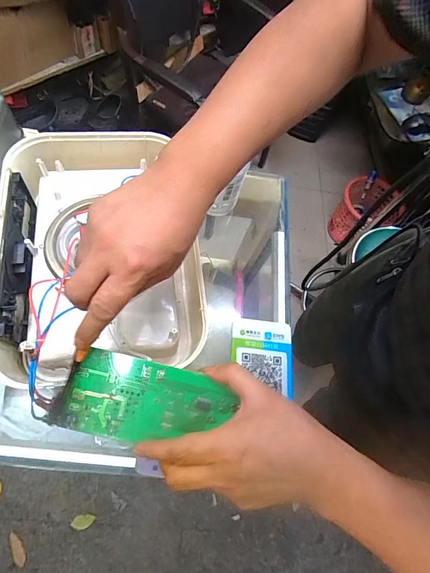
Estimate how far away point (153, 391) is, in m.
0.323
